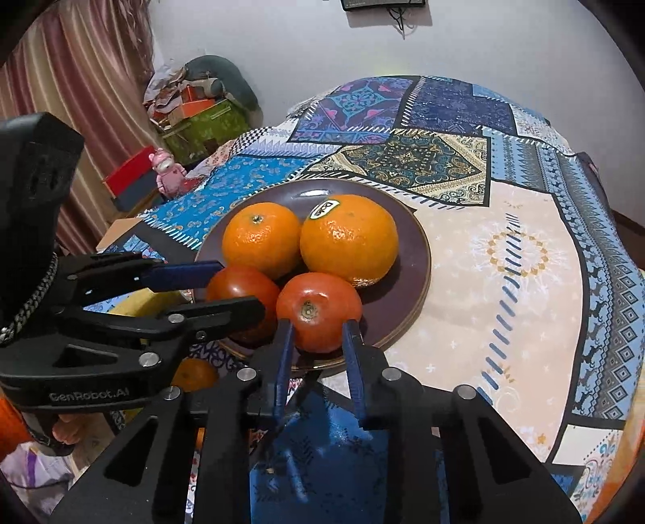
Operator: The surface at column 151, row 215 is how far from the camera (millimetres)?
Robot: 349
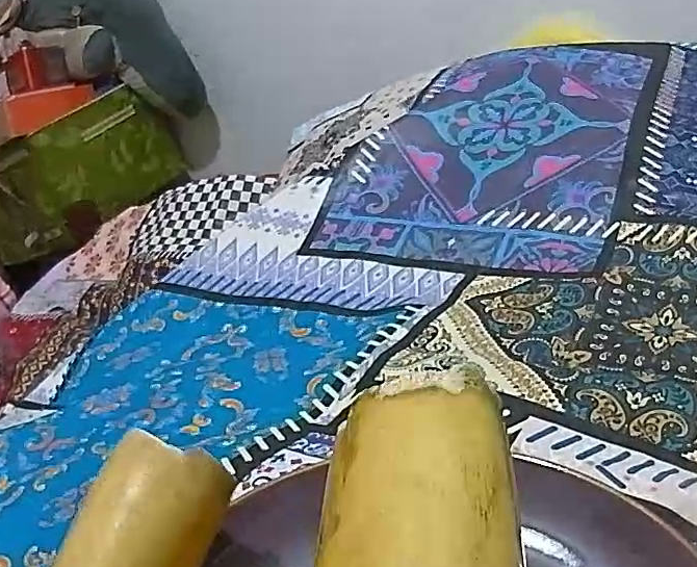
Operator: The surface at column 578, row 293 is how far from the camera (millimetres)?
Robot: 326
